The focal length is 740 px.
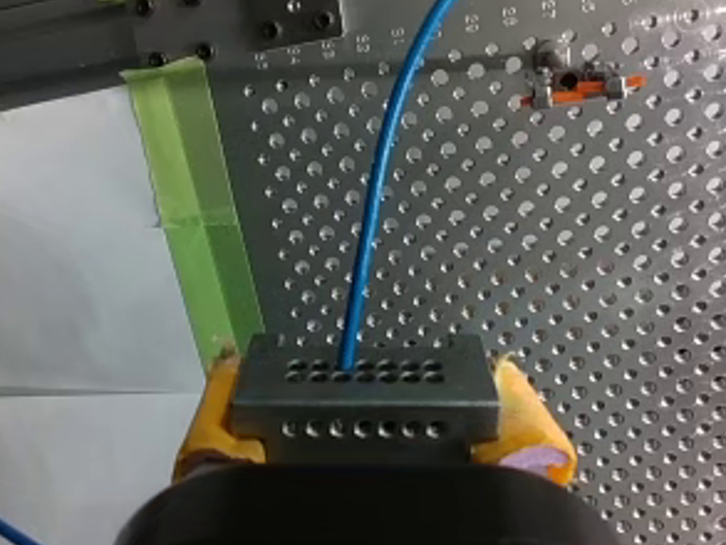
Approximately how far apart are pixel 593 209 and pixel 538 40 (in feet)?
0.322

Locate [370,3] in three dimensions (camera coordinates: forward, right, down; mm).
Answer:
(410, 4, -146)

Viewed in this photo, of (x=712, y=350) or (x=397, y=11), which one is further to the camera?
(x=712, y=350)

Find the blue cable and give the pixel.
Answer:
(377, 177)

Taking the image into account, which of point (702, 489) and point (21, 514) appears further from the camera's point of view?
point (21, 514)

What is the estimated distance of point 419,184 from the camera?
17.41 inches

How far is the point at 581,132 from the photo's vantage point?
414mm

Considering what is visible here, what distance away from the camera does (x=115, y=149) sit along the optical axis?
463mm

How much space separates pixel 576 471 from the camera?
484 millimetres

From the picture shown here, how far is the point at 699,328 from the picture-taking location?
17.30 inches

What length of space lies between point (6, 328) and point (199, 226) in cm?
17.5

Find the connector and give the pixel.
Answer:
(365, 400)

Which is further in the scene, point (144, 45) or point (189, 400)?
point (189, 400)

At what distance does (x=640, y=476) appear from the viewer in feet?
1.566

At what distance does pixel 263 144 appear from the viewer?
17.53 inches

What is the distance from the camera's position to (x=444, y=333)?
1.536 ft

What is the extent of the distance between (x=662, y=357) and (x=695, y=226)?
82mm

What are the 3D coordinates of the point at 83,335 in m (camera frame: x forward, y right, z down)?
(0.515, -0.194, 0.044)

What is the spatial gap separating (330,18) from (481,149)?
11.1 cm

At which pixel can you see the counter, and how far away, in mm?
[628,276], 436 mm
